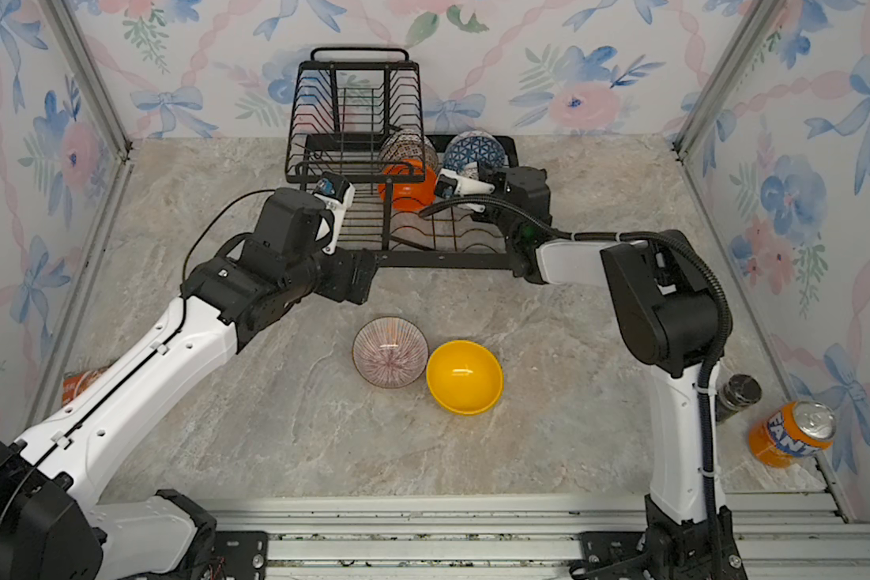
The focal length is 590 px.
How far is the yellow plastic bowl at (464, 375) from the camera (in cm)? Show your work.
True size ≈ 11.5 cm
Endpoints: (426, 375), (503, 375)
Size in the image = 503 - 426 = 77 px
Depth = focal length * true size / size in the image = 590 * 11.5 / 77 = 88.1 cm
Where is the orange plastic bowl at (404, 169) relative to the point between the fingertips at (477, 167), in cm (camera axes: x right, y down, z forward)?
-14.4, 1.7, -22.3
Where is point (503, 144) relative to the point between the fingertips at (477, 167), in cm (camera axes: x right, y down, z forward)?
5.9, -4.8, 5.3
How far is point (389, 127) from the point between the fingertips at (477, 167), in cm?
19.0
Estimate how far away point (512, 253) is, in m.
0.855
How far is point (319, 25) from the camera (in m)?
1.057
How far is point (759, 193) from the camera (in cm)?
104.7
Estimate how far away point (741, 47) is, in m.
1.051
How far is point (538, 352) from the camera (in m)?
0.942
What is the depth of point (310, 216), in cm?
60.0
